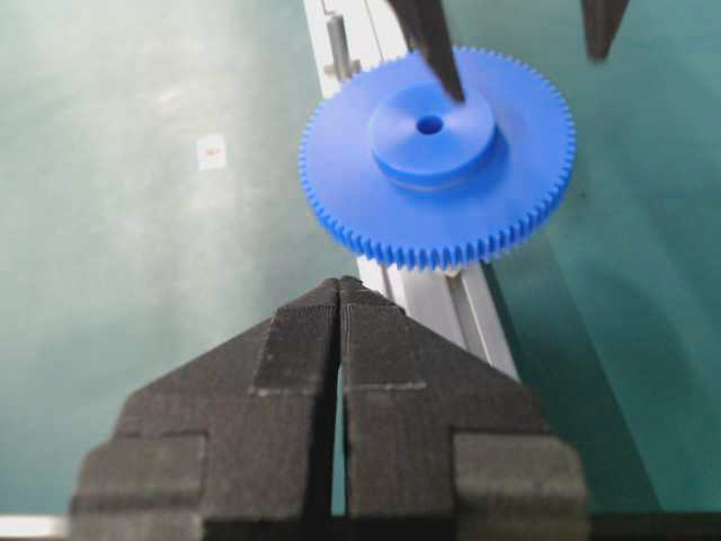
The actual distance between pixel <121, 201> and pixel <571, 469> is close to 40.6 centimetres.
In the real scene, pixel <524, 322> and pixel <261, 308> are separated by 13.3 centimetres, point to point.
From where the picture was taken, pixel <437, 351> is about 10.8 centimetres away.
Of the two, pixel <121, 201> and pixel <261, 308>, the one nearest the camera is pixel <261, 308>.
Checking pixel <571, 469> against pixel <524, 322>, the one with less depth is pixel <571, 469>.
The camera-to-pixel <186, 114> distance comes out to 48.3 centimetres.
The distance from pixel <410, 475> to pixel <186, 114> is 44.1 centimetres.
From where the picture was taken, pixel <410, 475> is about 7.8 centimetres away.
